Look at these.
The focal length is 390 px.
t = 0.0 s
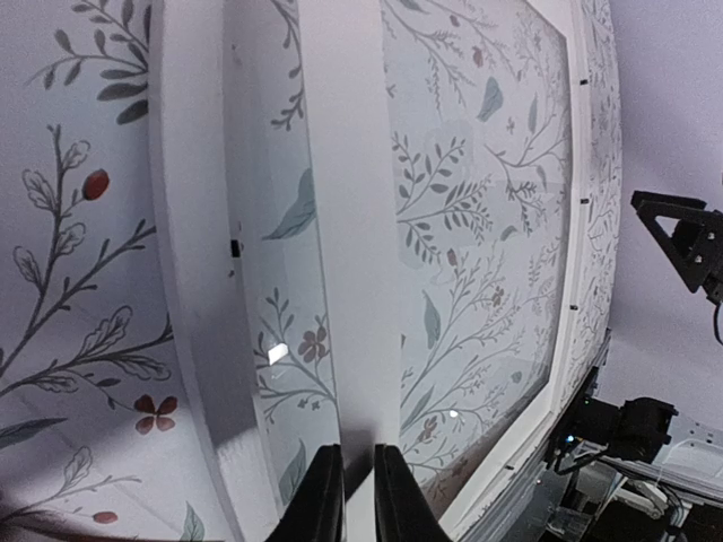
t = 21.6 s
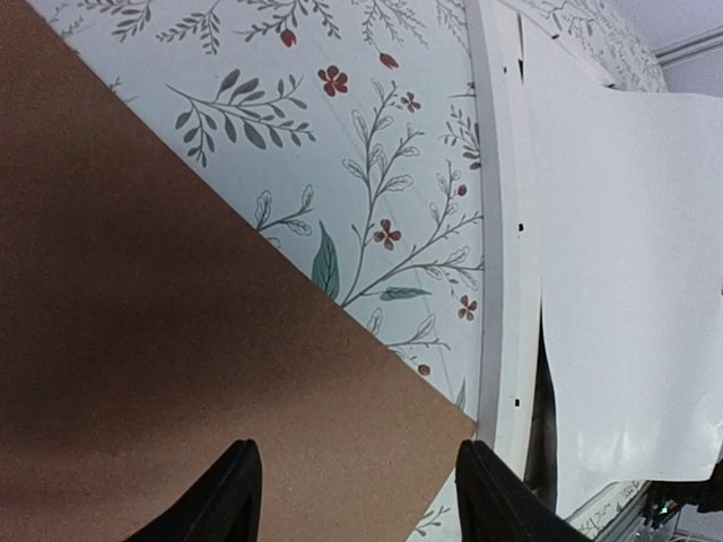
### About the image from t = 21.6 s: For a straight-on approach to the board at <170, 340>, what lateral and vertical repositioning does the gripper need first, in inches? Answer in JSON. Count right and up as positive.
{"right_in": -2.7, "up_in": 0.3}

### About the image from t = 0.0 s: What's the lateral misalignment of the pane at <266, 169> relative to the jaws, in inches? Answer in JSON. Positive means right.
{"right_in": -1.1}

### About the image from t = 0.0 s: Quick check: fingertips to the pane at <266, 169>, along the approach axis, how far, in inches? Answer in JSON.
{"result_in": 1.8}

